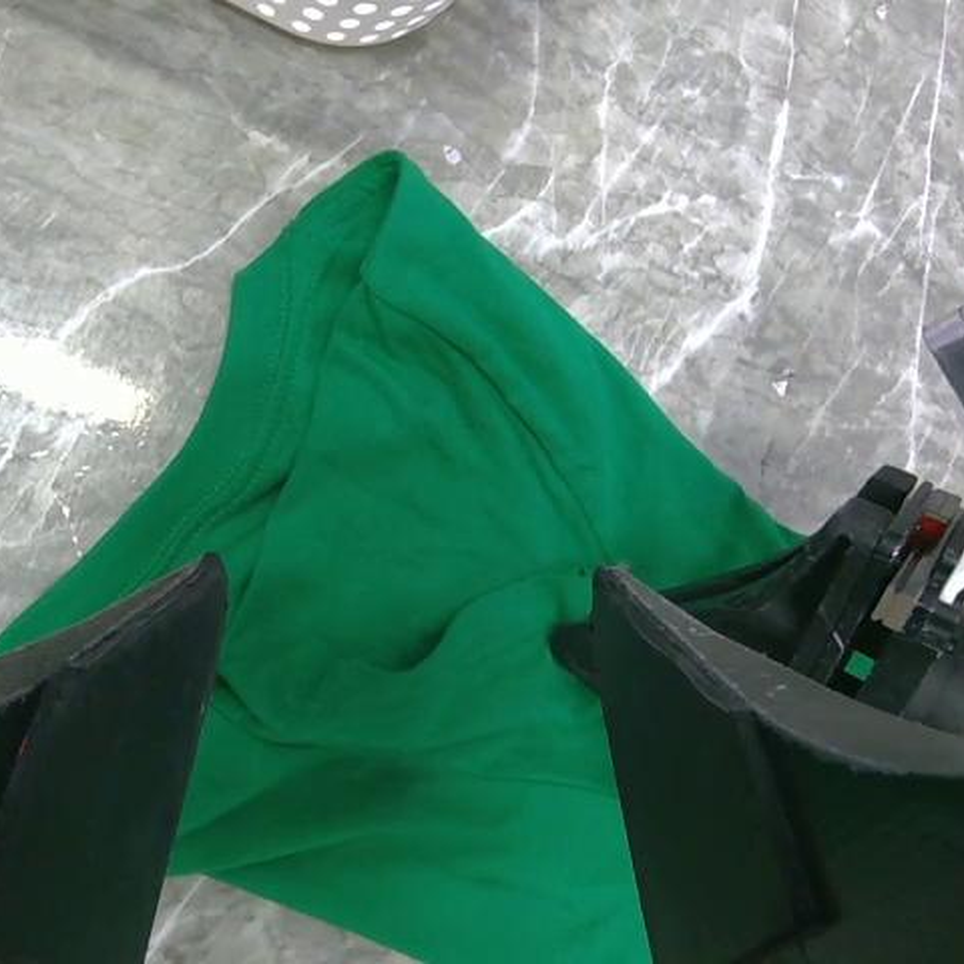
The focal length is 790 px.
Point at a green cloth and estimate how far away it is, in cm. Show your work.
Location: (414, 462)
Edges: (199, 871), (650, 400)
Size in pixels = √((650 - 199)² + (871 - 400)²) = 652 px
Actual size ≈ 22.5 cm
Depth = focal length · actual size / size in pixels = 790 · 22.5 / 652 = 27.3 cm
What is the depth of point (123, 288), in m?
0.240
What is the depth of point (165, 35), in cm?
24.5
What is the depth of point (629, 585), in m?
0.130
